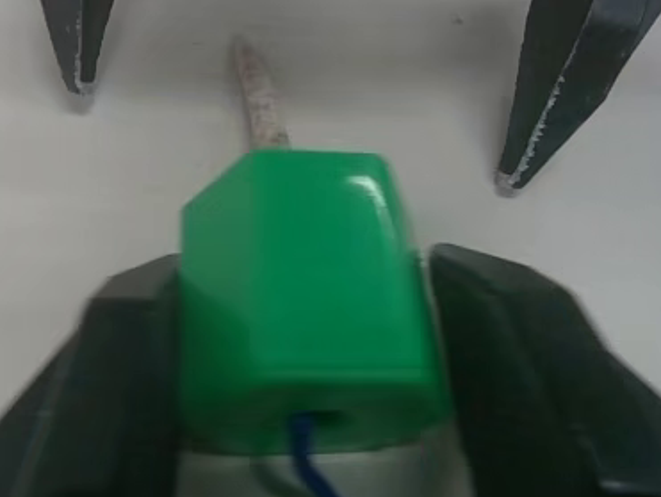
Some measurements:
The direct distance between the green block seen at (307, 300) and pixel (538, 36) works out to 6.5 cm.
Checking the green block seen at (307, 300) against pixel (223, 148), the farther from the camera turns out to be pixel (223, 148).
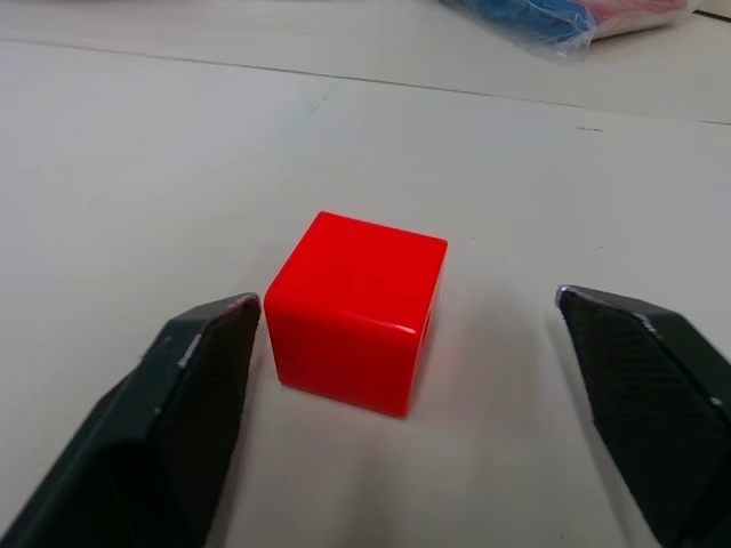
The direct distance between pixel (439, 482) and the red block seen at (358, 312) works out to 3.8 cm.
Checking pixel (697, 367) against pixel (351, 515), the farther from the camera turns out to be pixel (351, 515).
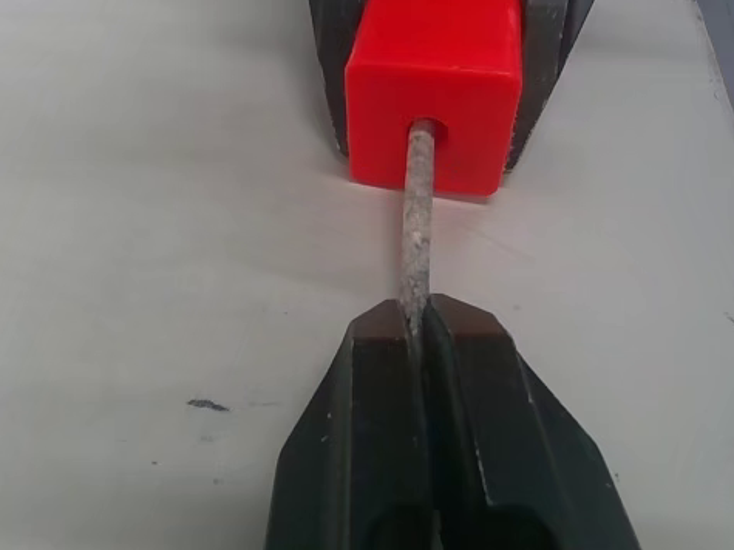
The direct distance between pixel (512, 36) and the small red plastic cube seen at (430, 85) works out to 1.8 cm.
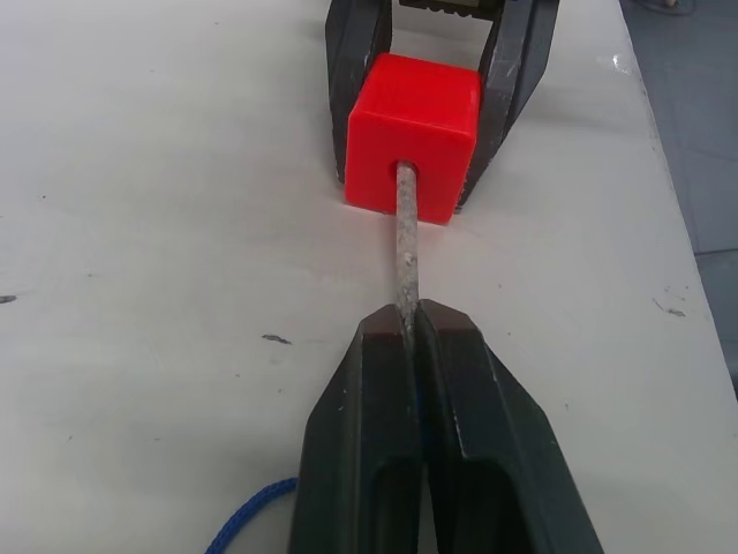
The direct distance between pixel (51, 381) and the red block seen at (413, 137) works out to 9.5 cm.
